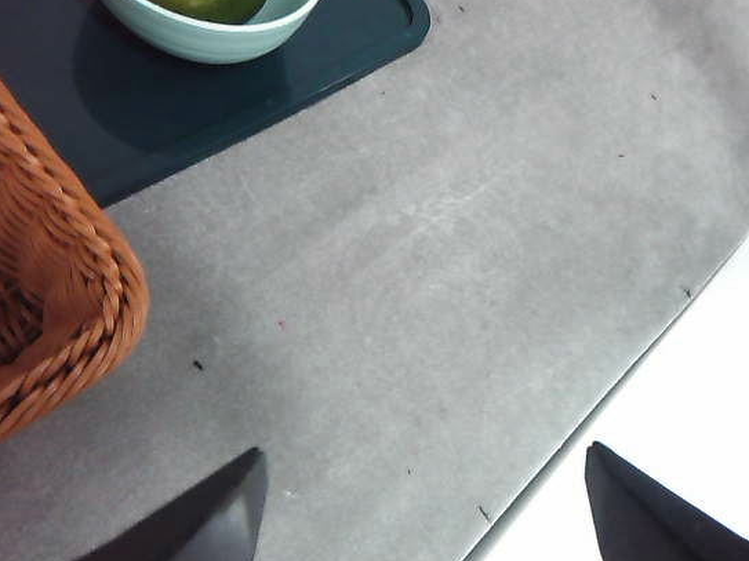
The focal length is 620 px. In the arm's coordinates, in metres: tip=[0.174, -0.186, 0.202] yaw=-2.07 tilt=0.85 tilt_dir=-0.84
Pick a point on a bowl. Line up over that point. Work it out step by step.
Bowl: pixel (192, 39)
Spot straight below the gripper: (286, 538)
Offset right in the image ≈ -0.071 m
Offset up in the image ≈ 0.210 m
Image right, in the arm's axes = (cos(yaw), sin(yaw)) = (cos(-2.07), sin(-2.07)) = (-0.479, -0.878)
Image up, in the arm's axes = (-sin(yaw), cos(yaw)) = (0.878, -0.479)
Move = offset right × image right + offset up × image up = -0.071 × (-0.479, -0.878) + 0.210 × (0.878, -0.479) = (0.218, -0.038) m
Target = tip + move = (0.174, -0.186) + (0.218, -0.038) = (0.392, -0.224) m
Length of the move = √(0.218² + (-0.038)²) = 0.221 m
Already lined up (within 0.02 m)? 0.221 ≥ 0.02, so no
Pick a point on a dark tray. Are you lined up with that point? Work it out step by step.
Dark tray: pixel (131, 112)
Spot straight below the gripper: (286, 538)
Offset right in the image ≈ -0.095 m
Offset up in the image ≈ 0.192 m
Image right, in the arm's axes = (cos(yaw), sin(yaw)) = (cos(-2.07), sin(-2.07)) = (-0.479, -0.878)
Image up, in the arm's axes = (-sin(yaw), cos(yaw)) = (0.878, -0.479)
Move = offset right × image right + offset up × image up = -0.095 × (-0.479, -0.878) + 0.192 × (0.878, -0.479) = (0.214, -0.009) m
Target = tip + move = (0.174, -0.186) + (0.214, -0.009) = (0.388, -0.195) m
Length of the move = √(0.214² + (-0.009)²) = 0.214 m
Lined up (within 0.02 m)? 0.214 ≥ 0.02, so no
